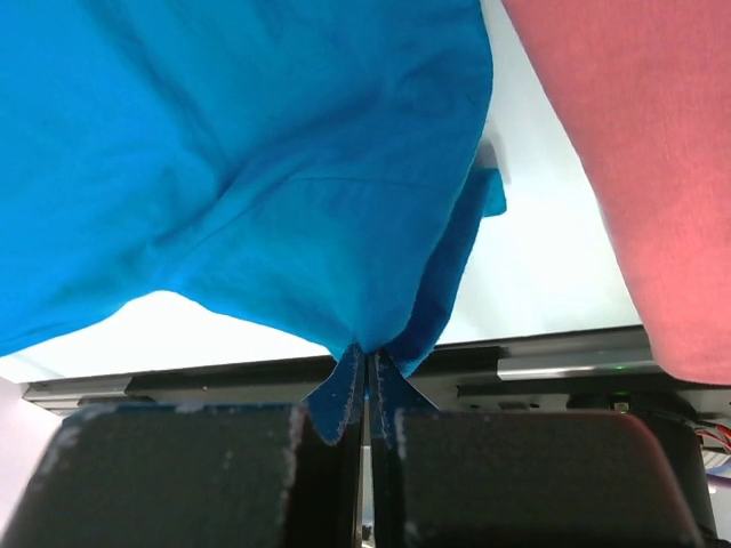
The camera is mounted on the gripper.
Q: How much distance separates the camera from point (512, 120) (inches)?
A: 6.2 inches
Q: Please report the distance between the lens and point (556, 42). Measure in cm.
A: 10.9 centimetres
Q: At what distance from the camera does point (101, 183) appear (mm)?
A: 240 millimetres
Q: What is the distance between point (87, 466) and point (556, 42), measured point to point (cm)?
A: 12.3 centimetres
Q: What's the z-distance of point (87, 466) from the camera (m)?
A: 0.032 metres
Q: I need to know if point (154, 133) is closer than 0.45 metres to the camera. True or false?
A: true
